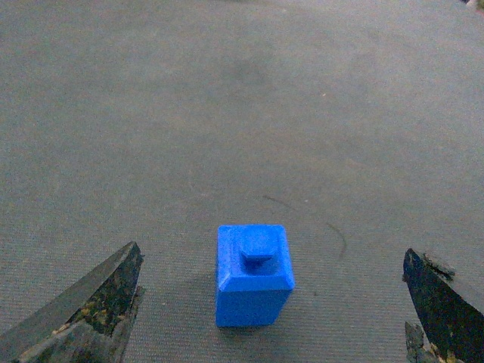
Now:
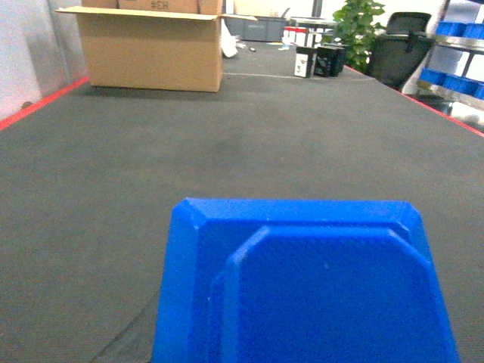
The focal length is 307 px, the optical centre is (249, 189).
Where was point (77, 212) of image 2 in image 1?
[31, 157]
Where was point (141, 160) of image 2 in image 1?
[132, 81]
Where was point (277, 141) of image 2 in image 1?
[318, 67]
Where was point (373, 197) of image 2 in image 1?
[449, 169]
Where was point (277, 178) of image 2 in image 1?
[316, 126]
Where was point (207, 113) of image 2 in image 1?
[226, 19]
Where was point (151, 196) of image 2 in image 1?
[140, 139]
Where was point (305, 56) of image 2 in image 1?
out of view
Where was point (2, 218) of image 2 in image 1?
out of view
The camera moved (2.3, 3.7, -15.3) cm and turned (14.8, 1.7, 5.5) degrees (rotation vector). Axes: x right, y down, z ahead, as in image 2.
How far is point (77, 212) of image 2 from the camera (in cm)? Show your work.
In image 1: (31, 157)
Lens distortion: small
Without the rotation = (31, 157) rotated by (-14.8, -1.7, -5.5) degrees = (15, 259)
Disparity in x = 15 − 77 = -62 px
Pixels from centre = 15 − 249 = -234 px
Depth = (focal length × move right − pixels from centre × move ahead) / disparity = (307 × 2.3 − (-234) × (-15.3)) / (-62) = (706.1 − 3580.2) / (-62) = -2874.1 / (-62) = 46.4 cm
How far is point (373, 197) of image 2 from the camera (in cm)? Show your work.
In image 1: (449, 169)
Lens distortion: small
Without the rotation = (449, 169) rotated by (-14.8, -1.7, -5.5) degrees = (439, 230)
Disparity in x = 439 − 373 = 66 px
Pixels from centre = 439 − 249 = 190 px
Depth = (focal length × move right − pixels from centre × move ahead) / disparity = (307 × 2.3 − 190 × (-15.3)) / 66 = (706.1 − (-2907)) / 66 = 3613.1 / 66 = 54.7 cm
